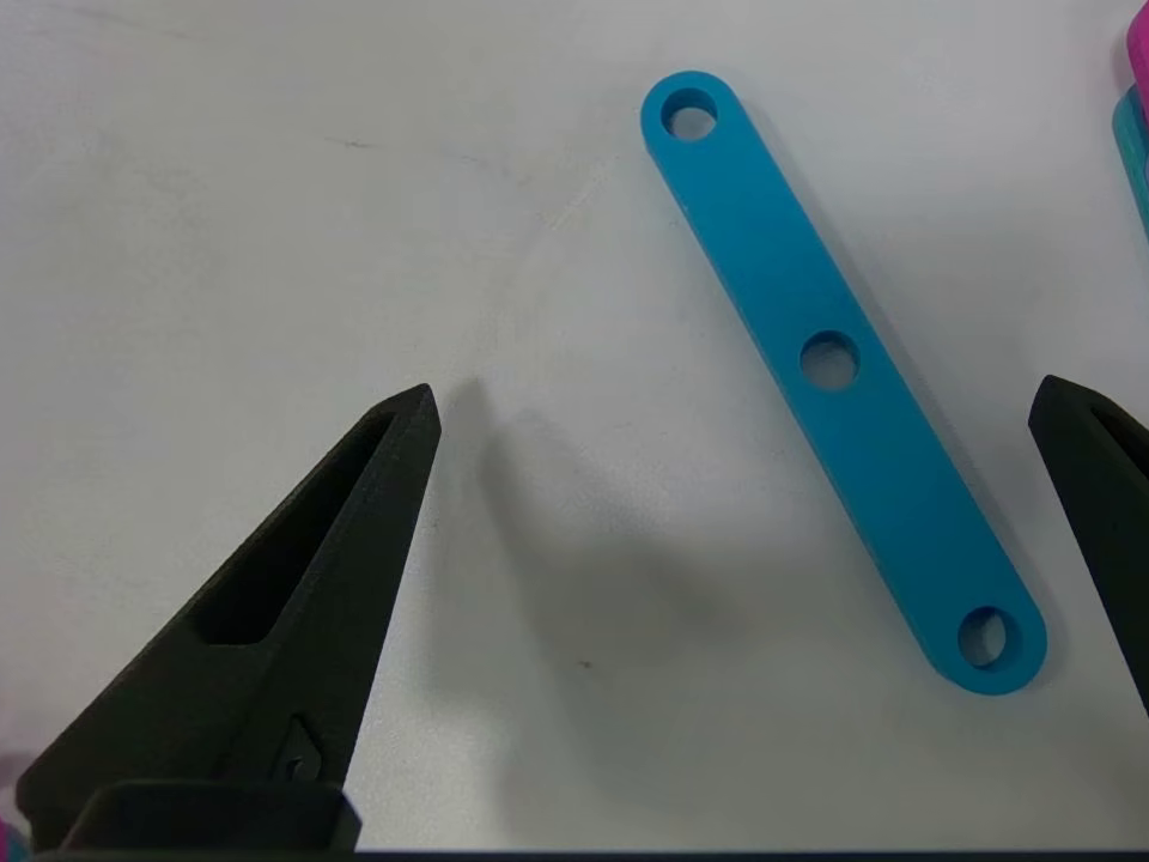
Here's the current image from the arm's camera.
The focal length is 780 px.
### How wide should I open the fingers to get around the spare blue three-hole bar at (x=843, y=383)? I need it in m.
0.02 m

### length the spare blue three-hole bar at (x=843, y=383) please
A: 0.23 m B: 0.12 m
B

